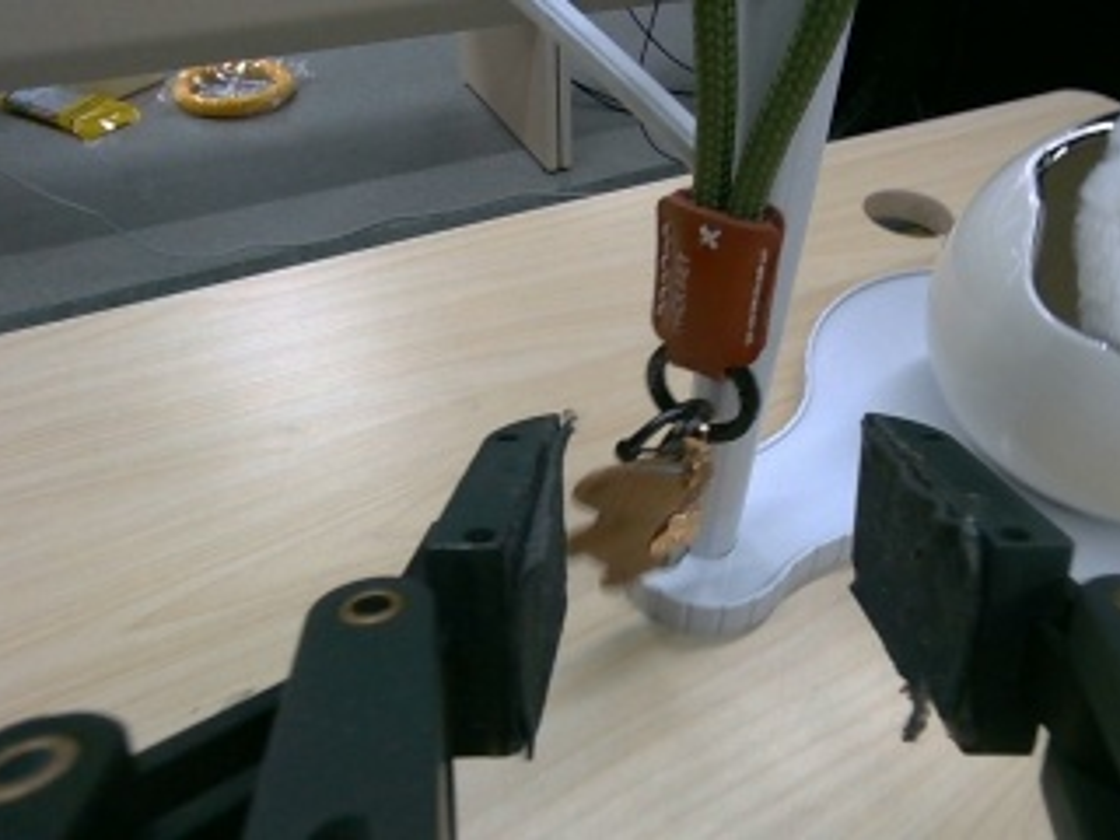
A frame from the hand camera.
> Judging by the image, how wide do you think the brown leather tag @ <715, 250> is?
Roughly 2.2 centimeters
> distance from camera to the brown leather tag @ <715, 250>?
Roughly 13.8 centimeters
